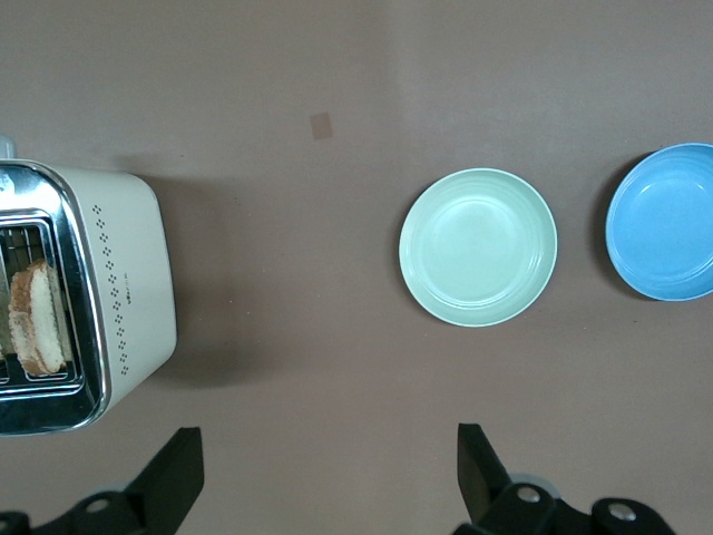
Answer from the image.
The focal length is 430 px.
Question: Suppose someone pokes the toaster so it slides right in the picture; does it go away from the centre or toward the centre of the frame?
Answer: toward the centre

Question: Should the camera swing right or left to carry the toaster away from the centre of the view?
Answer: right

